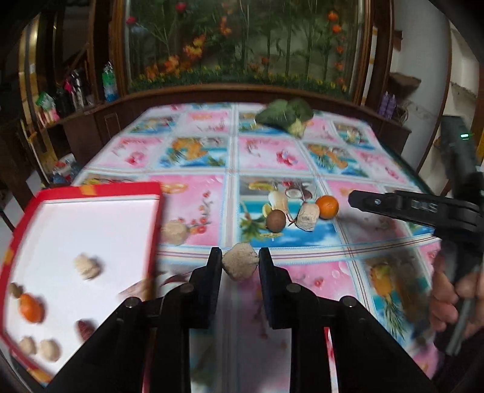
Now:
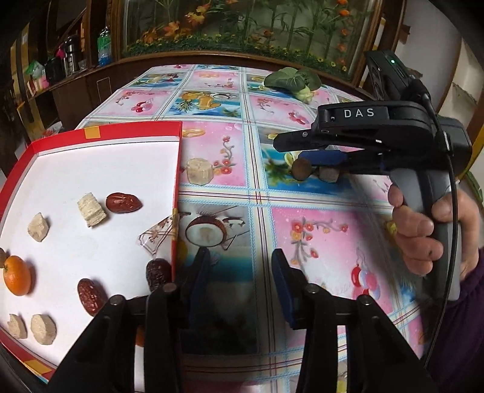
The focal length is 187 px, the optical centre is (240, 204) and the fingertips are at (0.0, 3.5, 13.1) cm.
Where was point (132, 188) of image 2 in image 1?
[119, 247]
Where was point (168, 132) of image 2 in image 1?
[150, 192]
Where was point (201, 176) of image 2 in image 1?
[175, 238]
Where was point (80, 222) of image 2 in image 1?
[76, 275]
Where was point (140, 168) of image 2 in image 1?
[126, 228]
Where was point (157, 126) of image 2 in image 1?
[141, 187]
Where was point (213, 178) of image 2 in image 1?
[188, 238]
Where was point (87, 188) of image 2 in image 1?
[83, 245]
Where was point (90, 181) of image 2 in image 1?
[86, 236]
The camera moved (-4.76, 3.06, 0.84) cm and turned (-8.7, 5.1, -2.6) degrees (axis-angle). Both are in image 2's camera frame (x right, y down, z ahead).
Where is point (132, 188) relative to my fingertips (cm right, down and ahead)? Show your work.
Match in image 1: (119, 247)
Lens distortion: too large to triangulate
Depth by eye ~ 15.4 cm
Right of the camera ~ -10.1 cm
Down from the camera ~ -1.5 cm
Offset = (right, down, depth) - fingertips = (-10.1, -1.5, 15.4) - (0.0, 3.5, 13.1) = (-10.1, -5.0, 2.3) cm
Between the fingers? no
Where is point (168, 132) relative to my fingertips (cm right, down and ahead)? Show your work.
Match in image 1: (150, 192)
Lens distortion: large, but it has little effect on this depth
Without the rotation = (150, 192) rotated by (8.7, -5.1, 2.6) degrees = (127, 157)
Shift in x = 127 - 168 = -41 px
Pixels from centre = 127 - 240 = -113 px
Depth = (focal length * move right - pixels from centre * move ahead) / shift = (187 * (-4.76) - (-113) * 0.84) / (-41) = (-890.12 - (-94.92)) / (-41) = -795.2 / (-41) = 19.4 cm
Right of the camera ~ -8.3 cm
Down from the camera ~ -8.4 cm
Offset = (right, down, depth) - fingertips = (-8.3, -8.4, 19.4) - (0.0, 3.5, 13.1) = (-8.3, -11.9, 6.3) cm
Between the fingers? no
